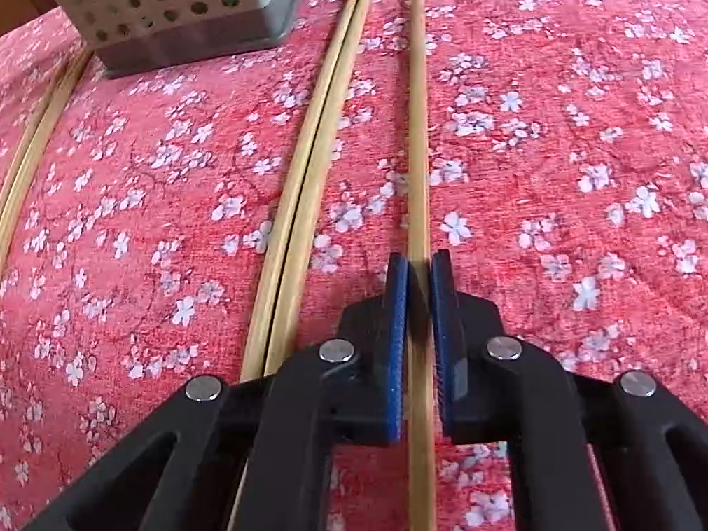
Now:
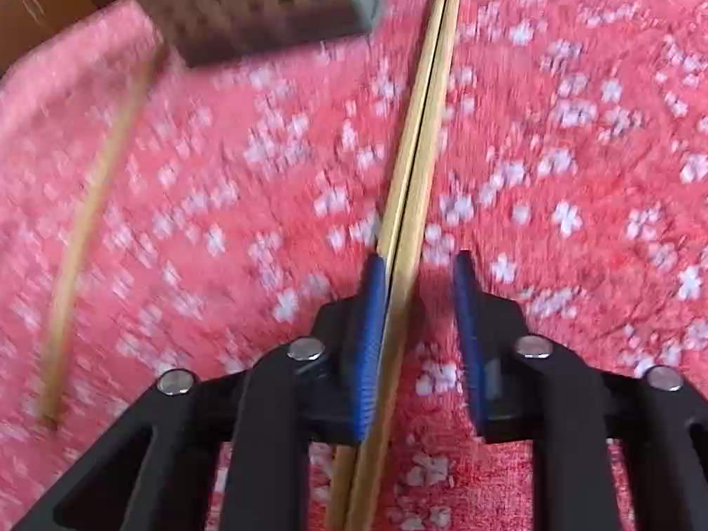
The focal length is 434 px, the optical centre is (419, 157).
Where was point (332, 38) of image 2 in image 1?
[244, 49]
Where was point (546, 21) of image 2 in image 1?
[451, 34]
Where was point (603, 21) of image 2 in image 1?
[508, 34]
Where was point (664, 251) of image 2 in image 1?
[558, 262]
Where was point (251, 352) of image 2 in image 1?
[151, 357]
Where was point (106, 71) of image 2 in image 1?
[34, 77]
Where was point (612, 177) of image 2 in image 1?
[505, 188]
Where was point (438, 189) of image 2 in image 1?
[329, 199]
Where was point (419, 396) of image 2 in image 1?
hidden
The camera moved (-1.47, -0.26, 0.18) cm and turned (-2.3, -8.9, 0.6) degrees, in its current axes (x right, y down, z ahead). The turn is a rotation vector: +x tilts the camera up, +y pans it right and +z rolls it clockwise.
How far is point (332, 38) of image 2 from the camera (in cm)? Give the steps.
Match in image 1: (244, 49)
Lens distortion: too large to triangulate
Depth by eye ≈ 21.6 cm
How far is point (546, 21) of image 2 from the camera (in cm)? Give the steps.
Match in image 1: (451, 34)
Lens distortion: too large to triangulate
Depth by eye ≈ 18.9 cm
